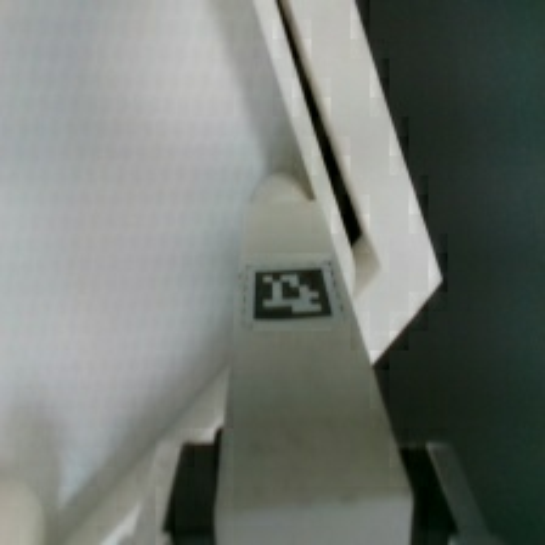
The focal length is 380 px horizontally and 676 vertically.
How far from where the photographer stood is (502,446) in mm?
215

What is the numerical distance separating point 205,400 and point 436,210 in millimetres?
124

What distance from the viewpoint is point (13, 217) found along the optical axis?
17.1cm

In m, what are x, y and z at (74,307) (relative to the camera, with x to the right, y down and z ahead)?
(-0.094, 0.010, 0.179)

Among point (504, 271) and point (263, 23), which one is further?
point (504, 271)

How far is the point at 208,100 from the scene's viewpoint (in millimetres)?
168

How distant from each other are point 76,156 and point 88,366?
0.184 ft

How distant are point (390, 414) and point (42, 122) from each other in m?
0.183

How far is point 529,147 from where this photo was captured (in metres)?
0.186

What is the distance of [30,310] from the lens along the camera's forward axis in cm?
17.8

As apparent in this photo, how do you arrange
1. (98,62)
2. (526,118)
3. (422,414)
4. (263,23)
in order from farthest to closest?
1. (422,414)
2. (526,118)
3. (98,62)
4. (263,23)

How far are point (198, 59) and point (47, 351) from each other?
0.345 feet

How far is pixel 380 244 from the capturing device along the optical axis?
6.22 inches

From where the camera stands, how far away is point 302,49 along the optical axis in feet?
0.473

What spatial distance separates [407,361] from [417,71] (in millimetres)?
82

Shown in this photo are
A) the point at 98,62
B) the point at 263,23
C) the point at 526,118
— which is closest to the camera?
the point at 263,23

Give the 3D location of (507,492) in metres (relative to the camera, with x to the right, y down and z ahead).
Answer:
(0.132, 0.072, 0.221)

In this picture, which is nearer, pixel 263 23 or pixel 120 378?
pixel 263 23

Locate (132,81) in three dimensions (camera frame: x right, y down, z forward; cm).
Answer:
(-6.1, -4.5, 16.4)

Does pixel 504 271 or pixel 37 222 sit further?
pixel 504 271

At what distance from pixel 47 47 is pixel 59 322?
6.9cm

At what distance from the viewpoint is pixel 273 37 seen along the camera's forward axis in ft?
0.464

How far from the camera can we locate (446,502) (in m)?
0.075
